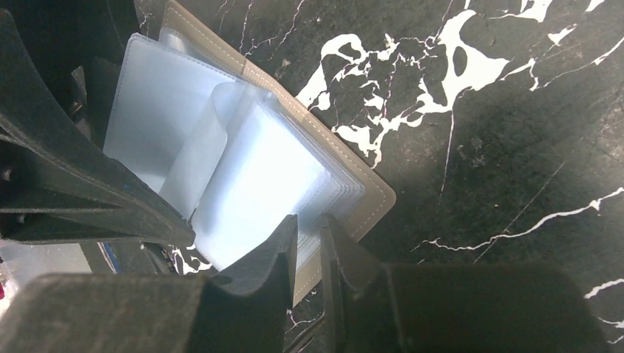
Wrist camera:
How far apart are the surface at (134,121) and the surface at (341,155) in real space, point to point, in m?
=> 0.107
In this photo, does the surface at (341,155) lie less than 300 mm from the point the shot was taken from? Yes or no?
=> Yes.
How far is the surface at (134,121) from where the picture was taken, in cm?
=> 16.2
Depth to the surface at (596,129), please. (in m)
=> 0.098
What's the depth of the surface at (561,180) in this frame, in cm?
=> 10.5
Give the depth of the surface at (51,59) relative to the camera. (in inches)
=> 5.2
